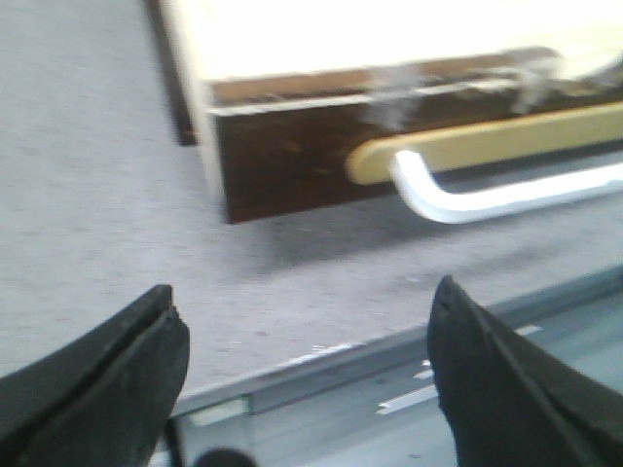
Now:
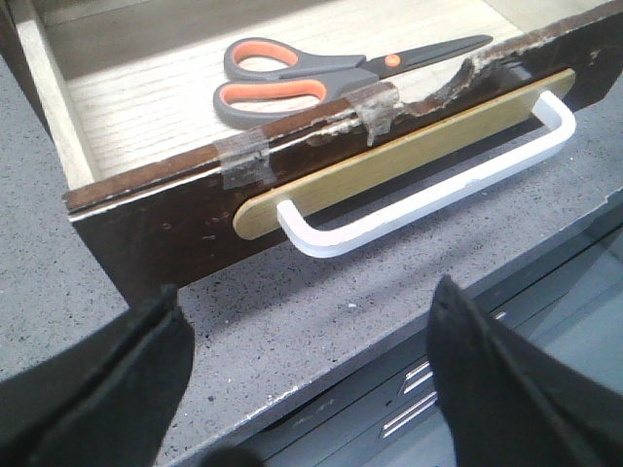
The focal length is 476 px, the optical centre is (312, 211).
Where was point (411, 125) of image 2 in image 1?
[560, 104]
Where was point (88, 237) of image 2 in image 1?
[223, 139]
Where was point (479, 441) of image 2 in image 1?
on the gripper
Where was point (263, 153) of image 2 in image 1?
[410, 92]
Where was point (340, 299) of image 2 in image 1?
[401, 270]
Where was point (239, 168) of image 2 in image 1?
[386, 103]
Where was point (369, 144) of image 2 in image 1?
[516, 112]
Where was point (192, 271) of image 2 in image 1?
[292, 202]
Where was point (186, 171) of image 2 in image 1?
[333, 91]
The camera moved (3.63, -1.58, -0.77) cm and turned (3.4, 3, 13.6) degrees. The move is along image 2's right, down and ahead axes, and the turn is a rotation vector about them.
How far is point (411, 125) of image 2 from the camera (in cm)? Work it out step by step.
Same point in image 1: (560, 104)
Lens distortion: small
Without the rotation = (560, 104) rotated by (-3.4, -3, -13.6) degrees = (499, 85)
Disparity in x = 499 - 411 = 88 px
Pixels from centre = 499 - 312 = 187 px
Depth = (focal length * move right - pixels from centre * move ahead) / disparity = (476 * 3.63 - 187 * (-0.77)) / 88 = (1727.88 - (-143.99)) / 88 = 1871.87 / 88 = 21.3 cm
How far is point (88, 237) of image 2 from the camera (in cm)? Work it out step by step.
Same point in image 1: (223, 139)
Lens distortion: small
Without the rotation = (223, 139) rotated by (-3.4, -3, -13.6) degrees = (186, 193)
Disparity in x = 186 - 88 = 98 px
Pixels from centre = 186 - 312 = -126 px
Depth = (focal length * move right - pixels from centre * move ahead) / disparity = (476 * 3.63 - (-126) * (-0.77)) / 98 = (1727.88 - 97.02) / 98 = 1630.86 / 98 = 16.6 cm
